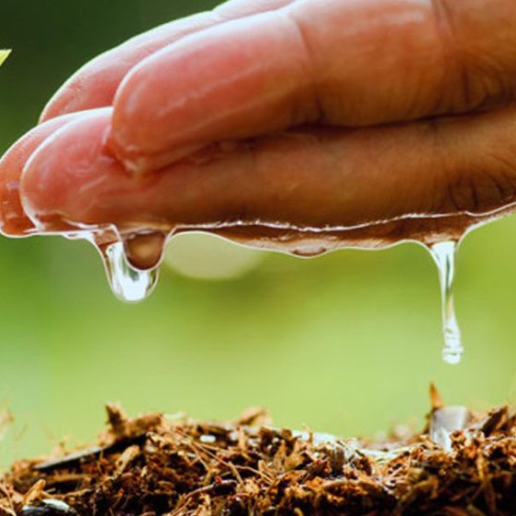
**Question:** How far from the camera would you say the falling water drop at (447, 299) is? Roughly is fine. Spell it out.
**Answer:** Twenty-seven centimetres.

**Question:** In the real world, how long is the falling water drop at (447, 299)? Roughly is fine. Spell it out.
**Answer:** Two centimetres.

